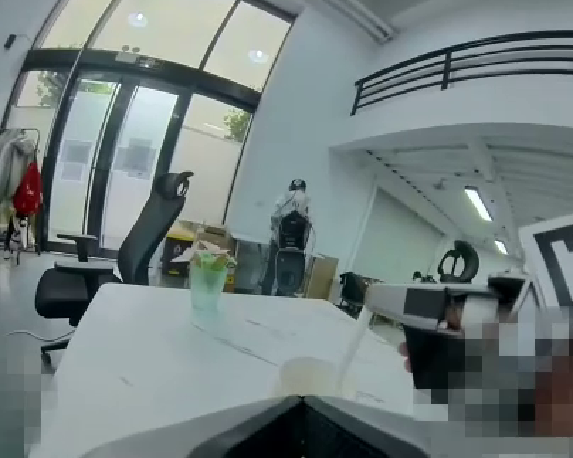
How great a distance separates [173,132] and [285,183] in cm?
163.9

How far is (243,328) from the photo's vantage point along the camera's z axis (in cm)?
40.5

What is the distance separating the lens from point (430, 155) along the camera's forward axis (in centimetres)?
260.6

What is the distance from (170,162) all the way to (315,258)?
7.609 ft

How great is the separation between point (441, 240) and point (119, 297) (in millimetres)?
6192

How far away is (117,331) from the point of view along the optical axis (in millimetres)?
267

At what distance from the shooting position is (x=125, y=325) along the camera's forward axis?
0.290 metres

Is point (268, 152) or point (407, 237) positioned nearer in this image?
point (268, 152)

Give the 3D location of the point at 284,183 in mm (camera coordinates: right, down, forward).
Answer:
(-30, -639, 3073)

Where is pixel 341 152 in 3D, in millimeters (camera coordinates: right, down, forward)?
(823, -1204, 3310)

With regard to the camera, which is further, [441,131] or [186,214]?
[186,214]

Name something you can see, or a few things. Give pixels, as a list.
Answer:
- straw (353, 348)

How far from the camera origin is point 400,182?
3.877 m

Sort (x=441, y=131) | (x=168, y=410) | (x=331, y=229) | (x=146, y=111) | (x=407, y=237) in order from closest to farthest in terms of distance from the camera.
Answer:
(x=168, y=410) → (x=441, y=131) → (x=146, y=111) → (x=331, y=229) → (x=407, y=237)

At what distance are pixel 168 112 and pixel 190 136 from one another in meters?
0.442

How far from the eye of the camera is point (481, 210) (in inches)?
101.34

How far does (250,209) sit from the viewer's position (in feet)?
9.686

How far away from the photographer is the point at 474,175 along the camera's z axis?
2408 mm
